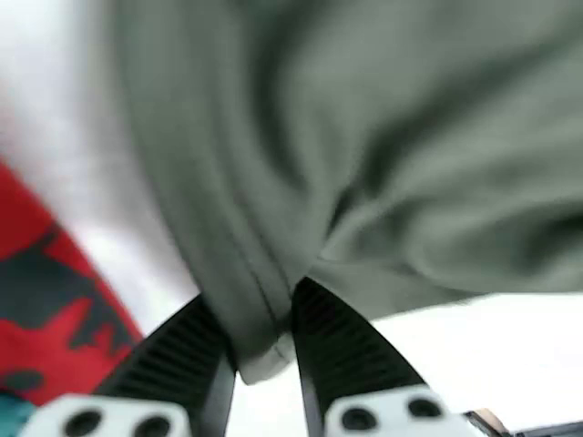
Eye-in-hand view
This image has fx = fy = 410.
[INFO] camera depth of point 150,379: 8.2 centimetres
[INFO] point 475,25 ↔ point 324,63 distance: 3.4 centimetres
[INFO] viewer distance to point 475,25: 9.2 centimetres
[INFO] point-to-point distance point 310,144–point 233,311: 4.9 centimetres
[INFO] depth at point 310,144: 10.3 centimetres
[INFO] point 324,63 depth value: 9.1 centimetres
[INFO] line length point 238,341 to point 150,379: 3.1 centimetres
